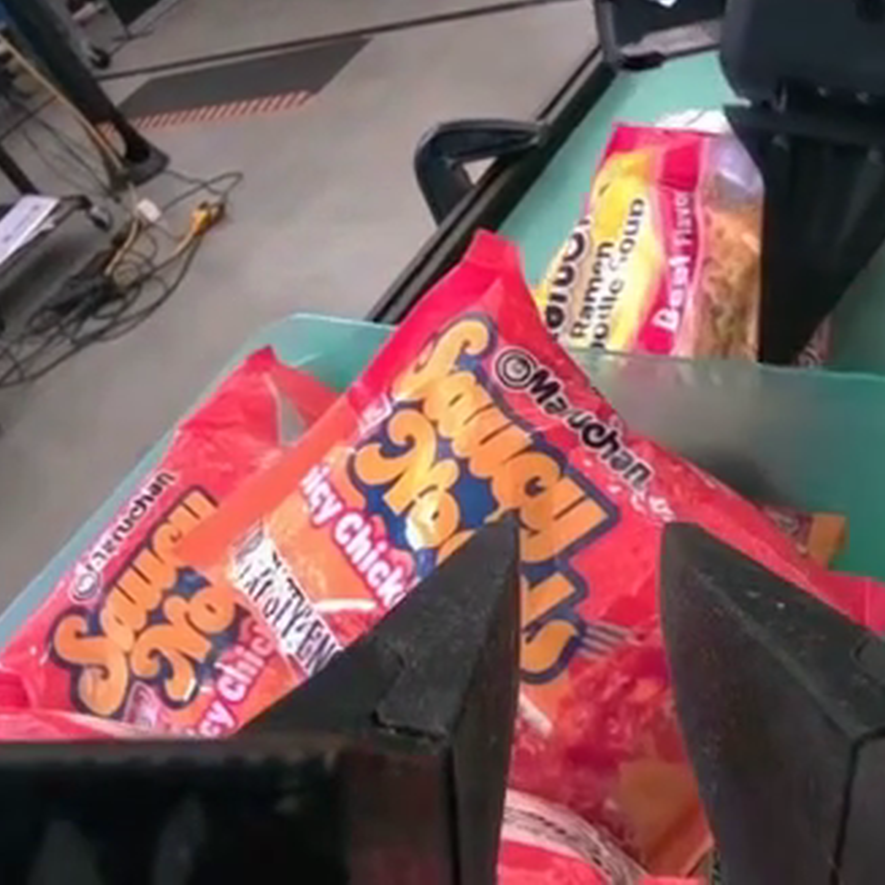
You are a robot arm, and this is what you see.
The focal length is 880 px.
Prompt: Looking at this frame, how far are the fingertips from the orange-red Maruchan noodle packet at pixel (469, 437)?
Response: 10 cm from the fingertips.

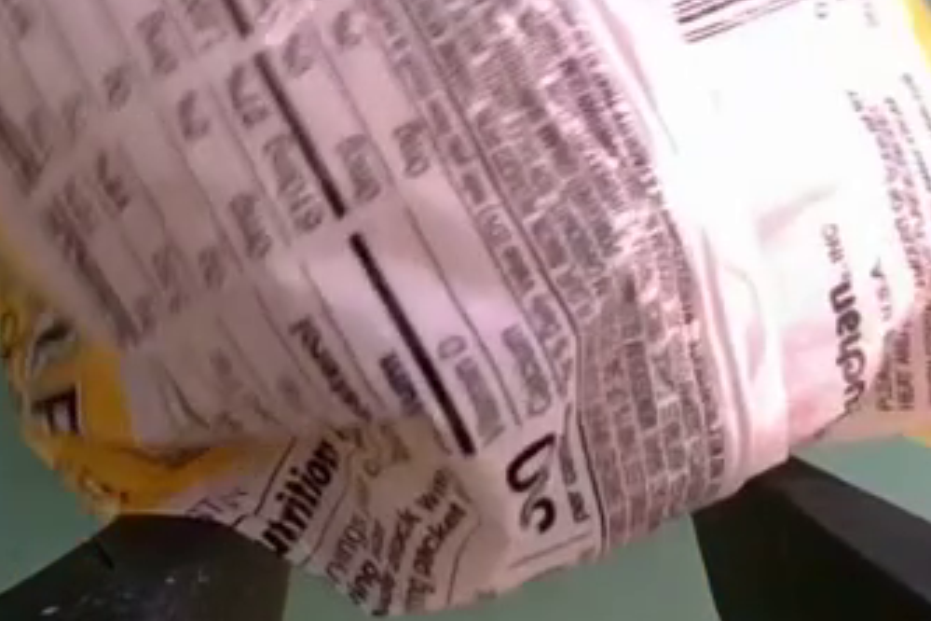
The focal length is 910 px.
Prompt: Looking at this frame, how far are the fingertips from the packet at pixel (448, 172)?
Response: 5 cm from the fingertips.

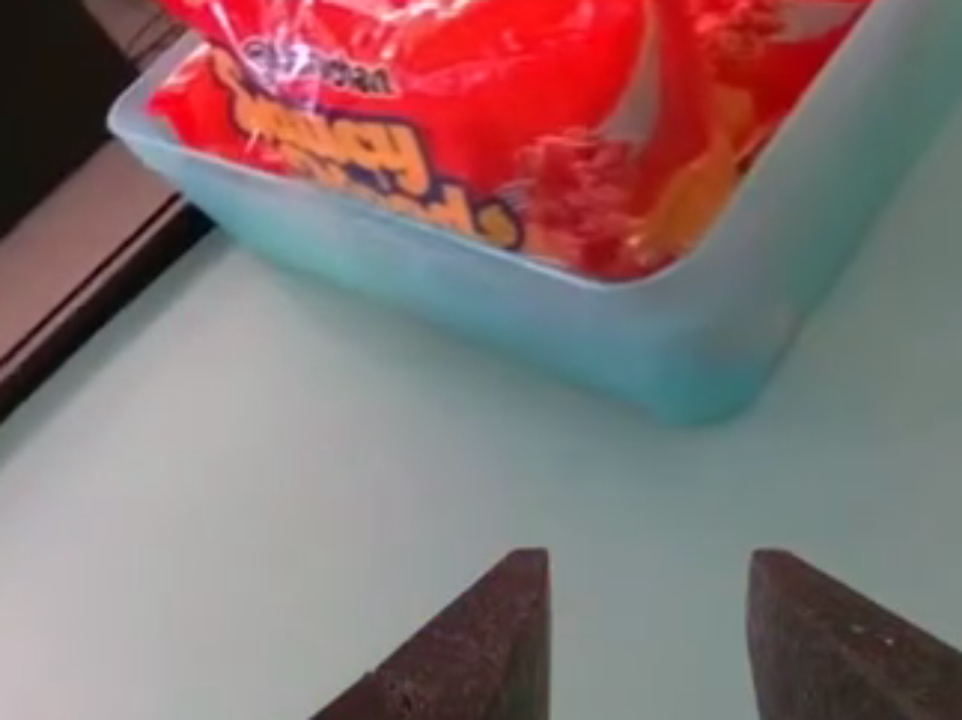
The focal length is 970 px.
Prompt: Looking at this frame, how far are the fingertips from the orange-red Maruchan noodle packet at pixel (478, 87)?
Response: 14 cm from the fingertips.

